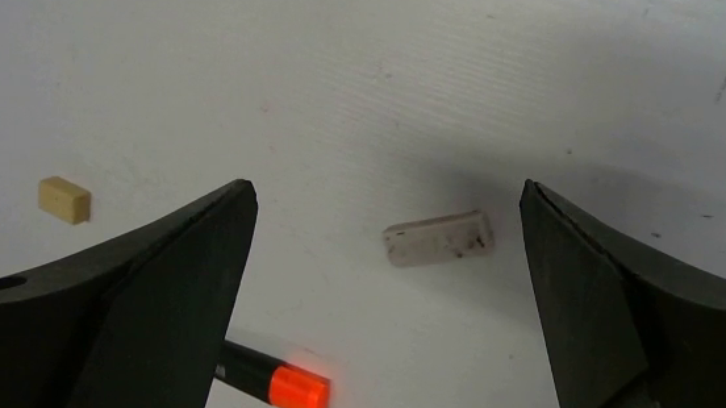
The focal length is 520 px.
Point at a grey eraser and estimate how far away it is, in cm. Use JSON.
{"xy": [437, 240], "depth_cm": 25.0}
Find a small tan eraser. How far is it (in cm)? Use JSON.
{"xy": [62, 199], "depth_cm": 34.0}
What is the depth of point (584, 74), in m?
0.217
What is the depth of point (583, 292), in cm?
9.8
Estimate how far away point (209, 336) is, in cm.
11.6
